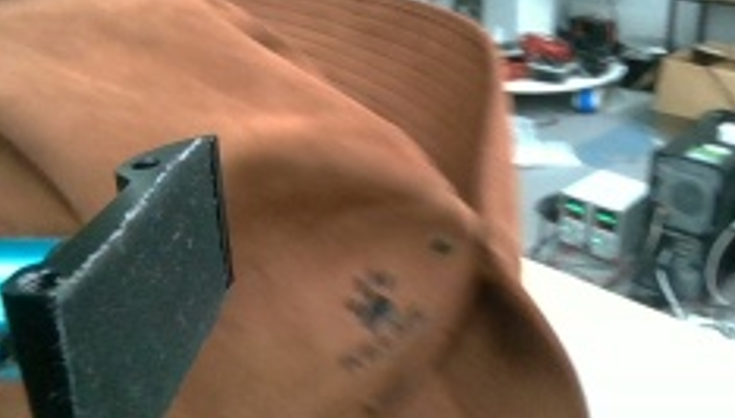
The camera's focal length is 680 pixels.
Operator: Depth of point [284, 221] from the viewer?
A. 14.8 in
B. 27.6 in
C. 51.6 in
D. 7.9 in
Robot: D
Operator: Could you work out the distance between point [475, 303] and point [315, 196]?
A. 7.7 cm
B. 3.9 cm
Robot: A
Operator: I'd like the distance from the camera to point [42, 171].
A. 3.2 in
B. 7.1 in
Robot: B
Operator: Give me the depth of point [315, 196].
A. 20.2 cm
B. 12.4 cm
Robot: A
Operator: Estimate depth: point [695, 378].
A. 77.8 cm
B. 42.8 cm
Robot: B
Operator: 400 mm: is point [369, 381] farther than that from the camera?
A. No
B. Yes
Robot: A
